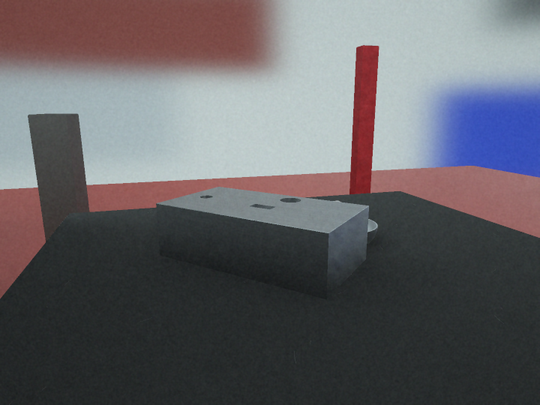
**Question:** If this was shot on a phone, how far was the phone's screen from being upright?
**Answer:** 14°

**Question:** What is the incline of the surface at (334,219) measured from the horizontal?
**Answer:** 0°

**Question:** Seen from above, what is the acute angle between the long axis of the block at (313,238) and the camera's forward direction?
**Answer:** 59°

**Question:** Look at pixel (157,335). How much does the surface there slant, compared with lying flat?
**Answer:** 0°

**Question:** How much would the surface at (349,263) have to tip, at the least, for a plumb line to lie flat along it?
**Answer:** 0°

